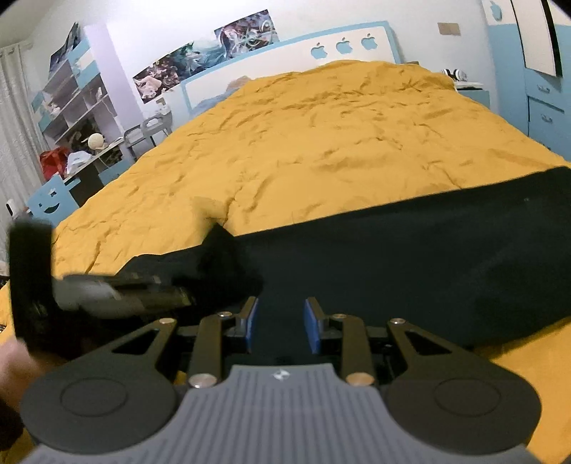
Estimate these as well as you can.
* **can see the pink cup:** false
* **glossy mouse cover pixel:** not in frame
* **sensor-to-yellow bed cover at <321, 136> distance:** 65 cm
